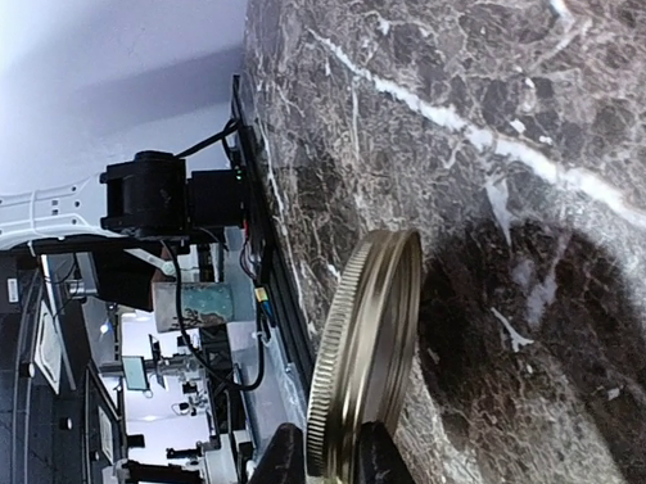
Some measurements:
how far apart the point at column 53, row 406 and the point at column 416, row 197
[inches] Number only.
188
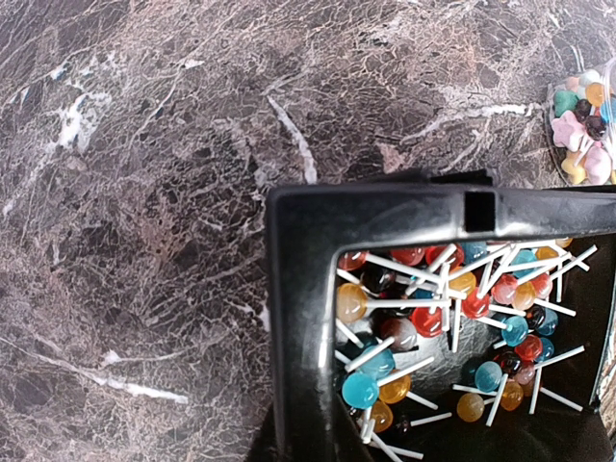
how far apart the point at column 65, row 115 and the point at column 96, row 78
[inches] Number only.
1
